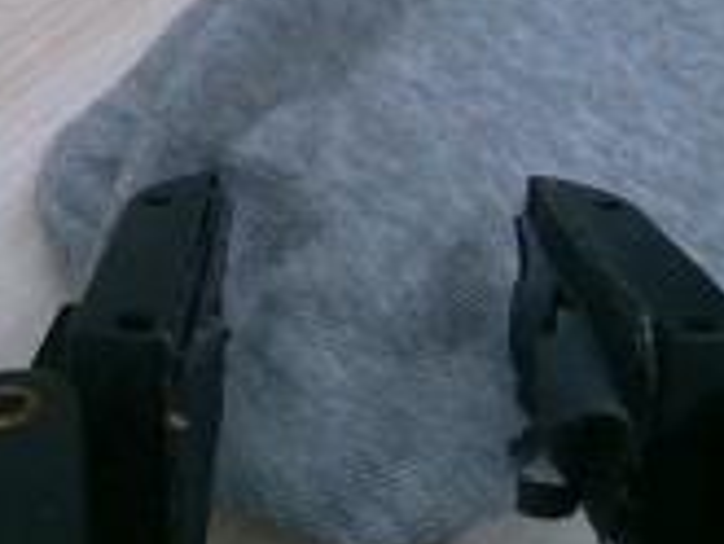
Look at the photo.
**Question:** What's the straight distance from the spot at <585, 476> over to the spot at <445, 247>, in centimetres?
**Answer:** 3.2 cm

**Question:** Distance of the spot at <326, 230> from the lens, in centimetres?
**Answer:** 10.3 cm

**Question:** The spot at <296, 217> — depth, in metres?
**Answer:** 0.103 m

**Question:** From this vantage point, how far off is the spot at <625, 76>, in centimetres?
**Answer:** 12.9 cm

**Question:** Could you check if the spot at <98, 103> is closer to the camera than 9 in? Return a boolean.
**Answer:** true

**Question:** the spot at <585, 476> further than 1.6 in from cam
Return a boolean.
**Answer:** true

